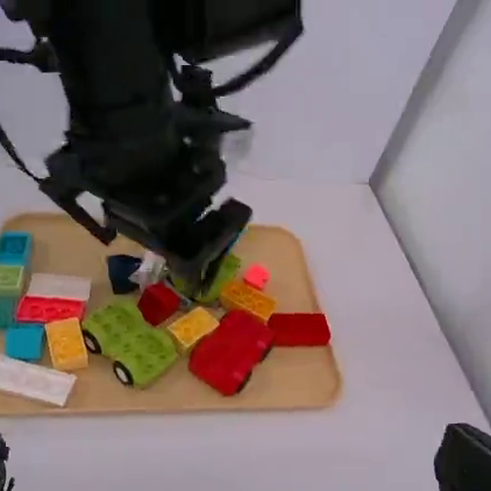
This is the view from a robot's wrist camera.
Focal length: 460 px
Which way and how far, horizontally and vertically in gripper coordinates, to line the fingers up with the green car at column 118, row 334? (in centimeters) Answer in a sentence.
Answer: The alignment correction needed for the green car at column 118, row 334 in the tool frame is 10.7 cm to the left and 17.4 cm down.
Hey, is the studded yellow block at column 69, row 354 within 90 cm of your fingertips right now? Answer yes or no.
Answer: Yes.
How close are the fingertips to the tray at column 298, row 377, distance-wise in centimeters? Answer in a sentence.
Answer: The gap between the jaw tips and the tray is about 41.2 cm.
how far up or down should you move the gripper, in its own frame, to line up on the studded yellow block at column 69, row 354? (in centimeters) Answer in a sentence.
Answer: For the arm to point straight at the studded yellow block at column 69, row 354, its up/down shift in the gripper frame is 18.0 cm down.
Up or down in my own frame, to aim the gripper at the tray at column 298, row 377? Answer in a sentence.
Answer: In the tool frame, the vertical direction toward the tray at column 298, row 377 is down.
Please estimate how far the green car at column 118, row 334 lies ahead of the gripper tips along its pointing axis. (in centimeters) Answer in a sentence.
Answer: Ignoring sideways offset, the green car at column 118, row 334 is ahead of the fingertips along the gripper's axis by 32.3 cm.
